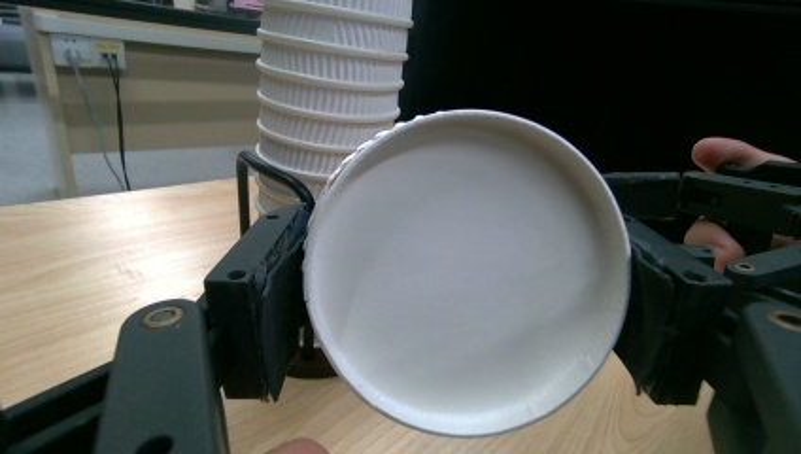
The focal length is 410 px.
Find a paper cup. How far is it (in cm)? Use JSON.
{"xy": [465, 263], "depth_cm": 9.0}
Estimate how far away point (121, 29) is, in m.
1.204
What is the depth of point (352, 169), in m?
0.084
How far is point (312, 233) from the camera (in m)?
0.085
